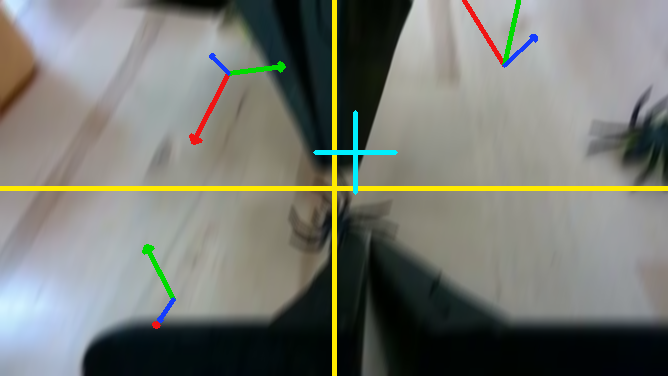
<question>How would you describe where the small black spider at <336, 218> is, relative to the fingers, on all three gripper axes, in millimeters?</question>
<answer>10mm left, 6mm up, 11mm forward</answer>
